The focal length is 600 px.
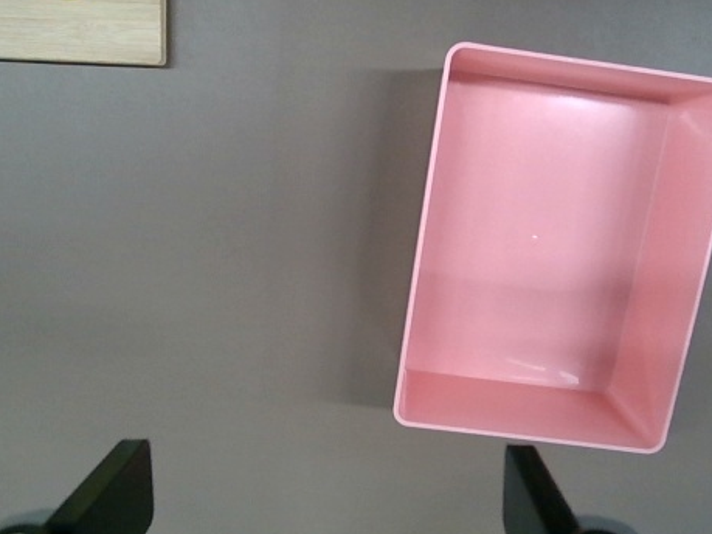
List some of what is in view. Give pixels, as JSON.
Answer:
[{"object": "bin", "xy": [424, 266]}]

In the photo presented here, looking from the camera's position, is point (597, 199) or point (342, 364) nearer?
point (597, 199)

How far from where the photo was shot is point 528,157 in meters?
0.563

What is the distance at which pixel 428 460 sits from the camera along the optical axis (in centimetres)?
64.0

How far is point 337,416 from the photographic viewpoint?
63.2 cm

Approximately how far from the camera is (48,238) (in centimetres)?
59.7

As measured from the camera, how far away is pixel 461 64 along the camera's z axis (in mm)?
511

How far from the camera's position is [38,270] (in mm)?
605

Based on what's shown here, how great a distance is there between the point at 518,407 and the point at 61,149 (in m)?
0.501

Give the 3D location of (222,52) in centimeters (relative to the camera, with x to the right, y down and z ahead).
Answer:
(-12.4, -20.0, 55.2)

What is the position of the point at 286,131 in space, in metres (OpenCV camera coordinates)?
(-0.066, -0.129, 0.567)

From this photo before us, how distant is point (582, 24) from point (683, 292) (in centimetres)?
25.8

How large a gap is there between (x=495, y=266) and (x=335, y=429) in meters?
0.236

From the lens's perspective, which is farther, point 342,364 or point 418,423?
point 342,364

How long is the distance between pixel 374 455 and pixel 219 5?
0.472m

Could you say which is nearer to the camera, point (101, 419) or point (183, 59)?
point (183, 59)

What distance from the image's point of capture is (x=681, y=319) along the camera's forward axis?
1.656 feet

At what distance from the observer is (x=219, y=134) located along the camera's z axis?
56.9cm
